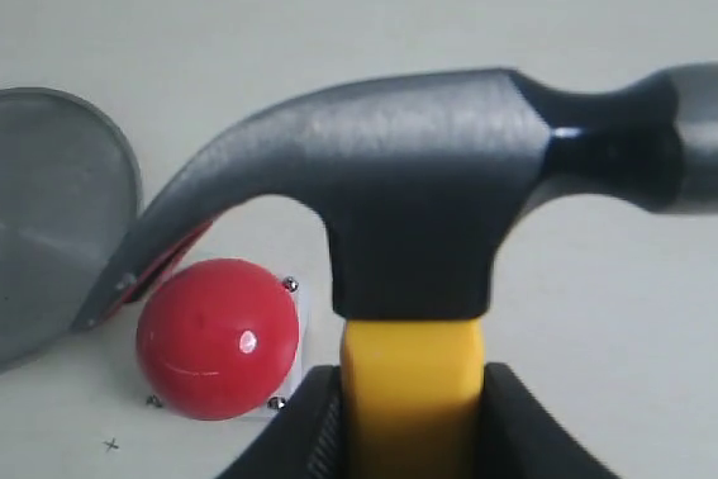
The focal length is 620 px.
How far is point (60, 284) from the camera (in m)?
0.436
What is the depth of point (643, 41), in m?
0.444
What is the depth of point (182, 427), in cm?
39.6
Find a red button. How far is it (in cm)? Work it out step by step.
Pixel: (217, 337)
Endpoints: (136, 339), (302, 339)
Span in pixels = 302 - 136 = 166 px
Actual span ≈ 9.3 cm
Depth = focal length × actual span / span in pixels = 620 × 9.3 / 166 = 34.7 cm
